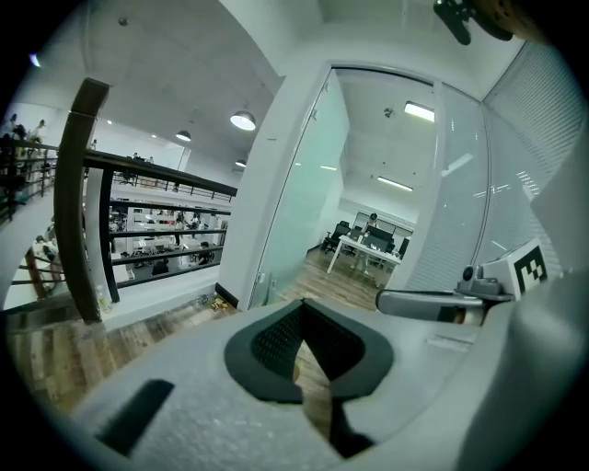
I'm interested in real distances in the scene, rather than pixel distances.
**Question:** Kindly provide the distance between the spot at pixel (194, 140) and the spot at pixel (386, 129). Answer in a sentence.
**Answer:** The Euclidean distance from the spot at pixel (194, 140) to the spot at pixel (386, 129) measures 5.79 m.

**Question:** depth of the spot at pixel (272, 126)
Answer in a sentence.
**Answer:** The spot at pixel (272, 126) is at a depth of 0.91 m.

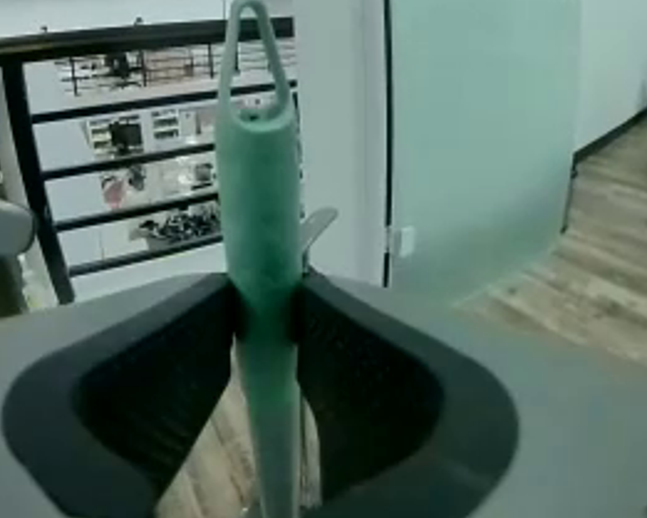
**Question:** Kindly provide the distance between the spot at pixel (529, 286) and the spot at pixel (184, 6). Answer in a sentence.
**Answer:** The Euclidean distance from the spot at pixel (529, 286) to the spot at pixel (184, 6) measures 5.31 m.

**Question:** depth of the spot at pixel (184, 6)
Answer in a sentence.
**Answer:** The spot at pixel (184, 6) is at a depth of 4.20 m.

